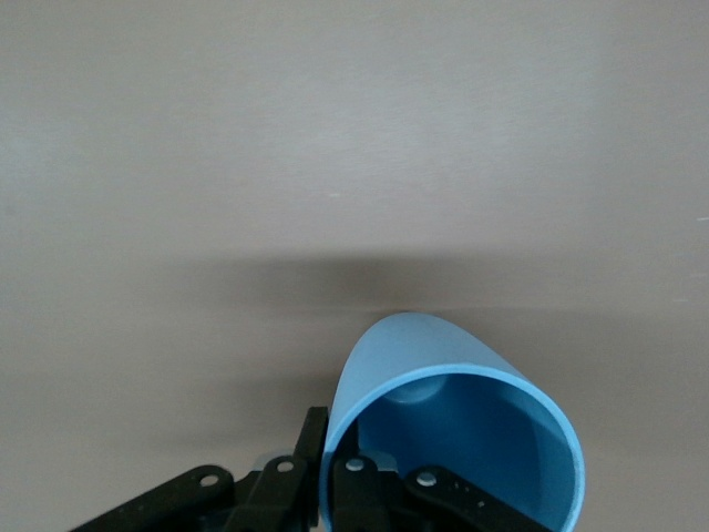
Less than 0.11 metres from the camera: is that where the spot at [576, 123] is? -> No
What's the z-distance of the spot at [310, 266] from the camera? Answer in m. Number only. -> 0.232
Determine the distance from the spot at [576, 123] to the spot at [368, 267]. Answer in m. Number only. -> 0.127
What's the camera's distance to the spot at [368, 267]? Answer in m. Number only. -> 0.231
